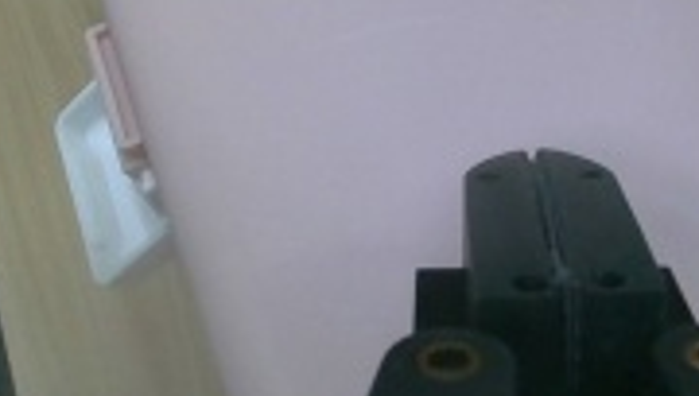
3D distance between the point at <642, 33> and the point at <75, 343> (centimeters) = 23.0
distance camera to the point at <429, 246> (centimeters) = 11.3
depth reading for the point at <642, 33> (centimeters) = 12.5
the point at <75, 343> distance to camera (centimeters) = 29.7
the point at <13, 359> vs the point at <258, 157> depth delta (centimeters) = 17.0
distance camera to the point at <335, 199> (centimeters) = 12.2
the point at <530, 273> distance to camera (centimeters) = 8.1
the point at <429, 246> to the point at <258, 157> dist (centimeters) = 3.1
